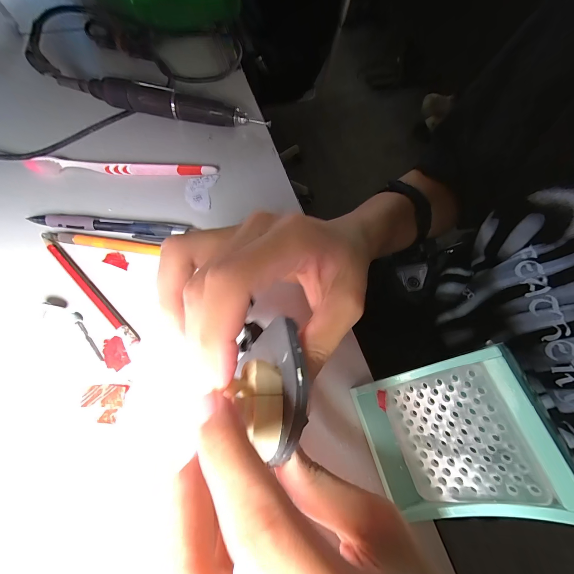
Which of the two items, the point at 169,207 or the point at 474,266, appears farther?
the point at 474,266

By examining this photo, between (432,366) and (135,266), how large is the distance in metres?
0.231

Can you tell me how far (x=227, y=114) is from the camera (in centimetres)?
28.0

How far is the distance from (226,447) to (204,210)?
0.695ft

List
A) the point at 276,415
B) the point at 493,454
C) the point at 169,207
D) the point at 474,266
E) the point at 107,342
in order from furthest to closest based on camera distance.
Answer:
the point at 474,266 → the point at 169,207 → the point at 107,342 → the point at 493,454 → the point at 276,415

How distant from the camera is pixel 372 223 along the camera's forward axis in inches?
8.16

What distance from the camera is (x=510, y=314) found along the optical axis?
0.871 feet

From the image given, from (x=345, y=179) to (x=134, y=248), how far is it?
1542 mm

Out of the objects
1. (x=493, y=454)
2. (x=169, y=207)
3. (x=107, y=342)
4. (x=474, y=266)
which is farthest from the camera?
(x=474, y=266)

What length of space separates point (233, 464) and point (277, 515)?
1.8 cm

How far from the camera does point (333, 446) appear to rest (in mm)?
172

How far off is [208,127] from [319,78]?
34.54 inches

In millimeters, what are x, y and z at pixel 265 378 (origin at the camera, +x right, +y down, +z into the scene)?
(-10, 41, 117)

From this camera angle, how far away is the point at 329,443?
172 mm

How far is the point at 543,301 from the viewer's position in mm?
247

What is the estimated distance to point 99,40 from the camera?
346 mm

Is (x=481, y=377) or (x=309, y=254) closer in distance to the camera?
(x=309, y=254)

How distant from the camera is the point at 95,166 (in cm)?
25.2

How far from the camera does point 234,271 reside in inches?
3.89

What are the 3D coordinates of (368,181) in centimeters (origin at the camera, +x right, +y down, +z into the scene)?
(49.2, -63.5, 159.7)

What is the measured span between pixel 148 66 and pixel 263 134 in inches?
7.44

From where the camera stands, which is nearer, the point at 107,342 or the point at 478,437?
the point at 478,437

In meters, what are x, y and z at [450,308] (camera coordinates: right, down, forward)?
(0.199, 0.026, 0.323)
